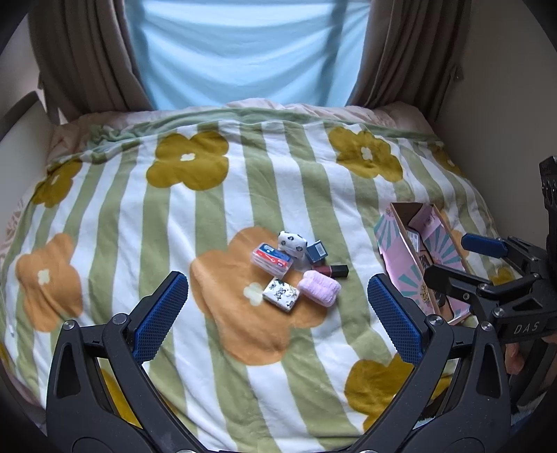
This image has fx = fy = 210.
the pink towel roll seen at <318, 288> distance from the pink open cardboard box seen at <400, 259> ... 20 centimetres.
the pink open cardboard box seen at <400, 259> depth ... 41 centimetres.
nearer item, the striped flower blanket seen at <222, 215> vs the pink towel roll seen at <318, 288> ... The pink towel roll.
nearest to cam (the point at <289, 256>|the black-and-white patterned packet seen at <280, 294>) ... The black-and-white patterned packet seen at <280, 294>.
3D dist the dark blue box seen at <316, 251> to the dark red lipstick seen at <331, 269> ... 5 centimetres.
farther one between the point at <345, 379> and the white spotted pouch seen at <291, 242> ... The white spotted pouch seen at <291, 242>.
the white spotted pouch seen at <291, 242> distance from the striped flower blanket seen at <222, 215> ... 17 centimetres.
